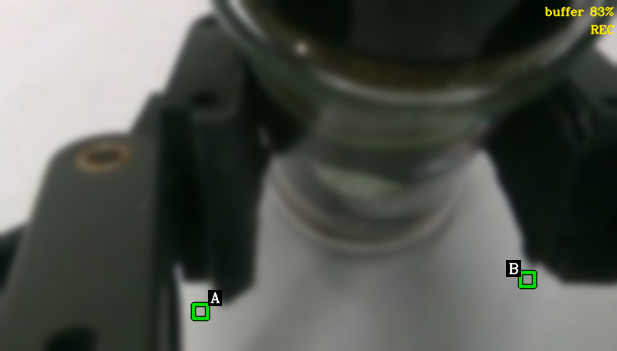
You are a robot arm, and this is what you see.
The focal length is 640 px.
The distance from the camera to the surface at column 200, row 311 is 12.5 centimeters.
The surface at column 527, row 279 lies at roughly 12.6 centimeters from the camera.
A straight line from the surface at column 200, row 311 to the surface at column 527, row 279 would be 6.4 centimeters long.
